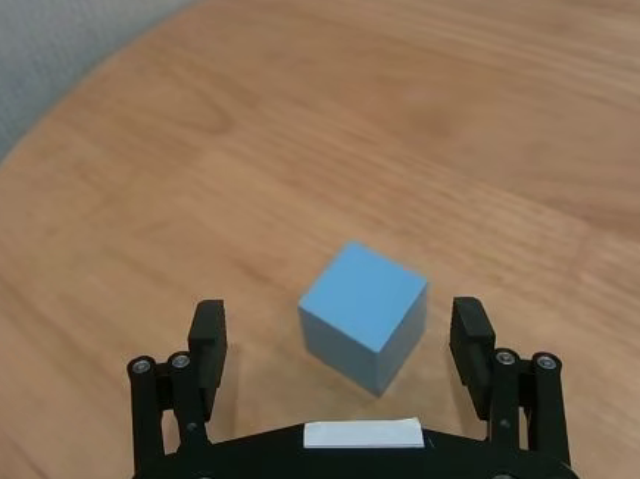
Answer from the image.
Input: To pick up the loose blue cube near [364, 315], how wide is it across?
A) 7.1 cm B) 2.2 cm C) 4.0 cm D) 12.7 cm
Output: C) 4.0 cm
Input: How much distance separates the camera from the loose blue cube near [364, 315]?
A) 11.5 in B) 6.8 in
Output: B) 6.8 in
